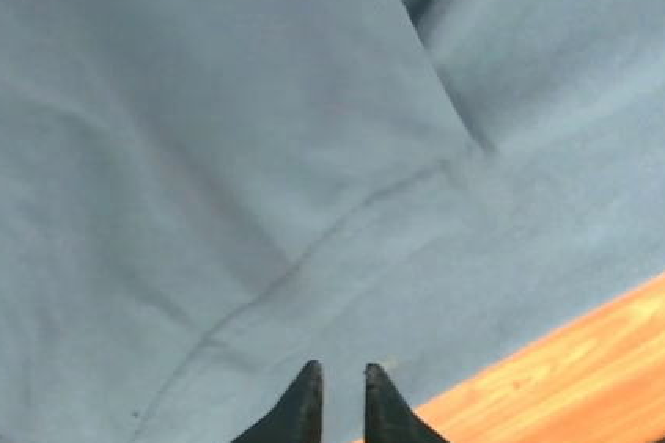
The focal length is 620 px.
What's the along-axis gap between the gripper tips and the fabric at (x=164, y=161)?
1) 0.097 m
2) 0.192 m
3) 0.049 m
3)

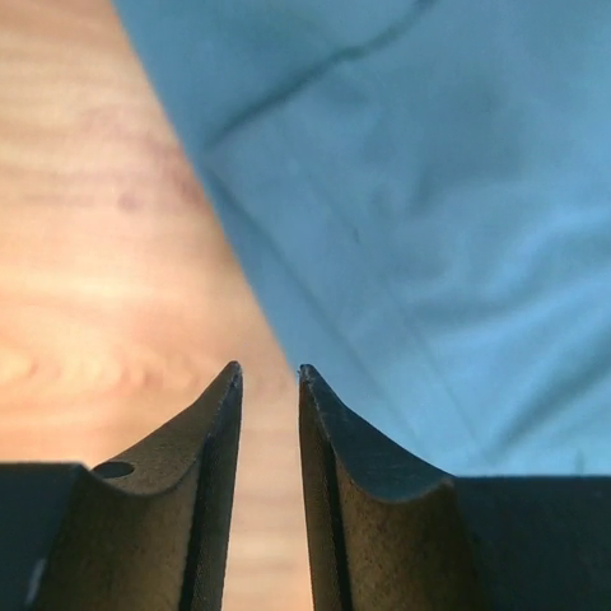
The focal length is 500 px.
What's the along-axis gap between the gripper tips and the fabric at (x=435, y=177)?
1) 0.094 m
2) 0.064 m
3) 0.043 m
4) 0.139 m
2)

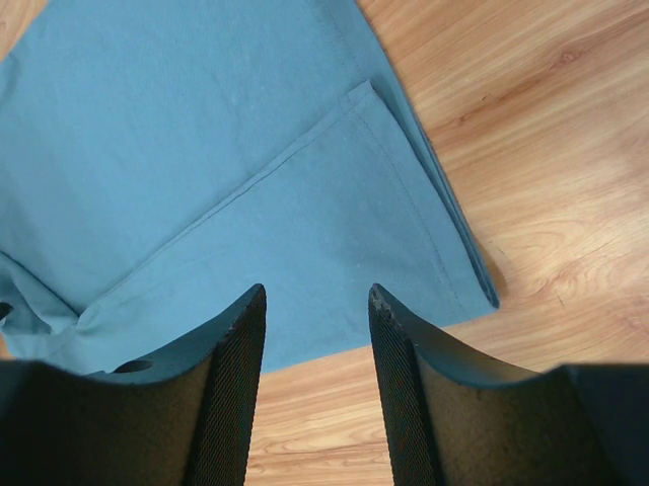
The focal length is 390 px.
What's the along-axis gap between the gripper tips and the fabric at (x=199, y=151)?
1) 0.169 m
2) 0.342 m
1)

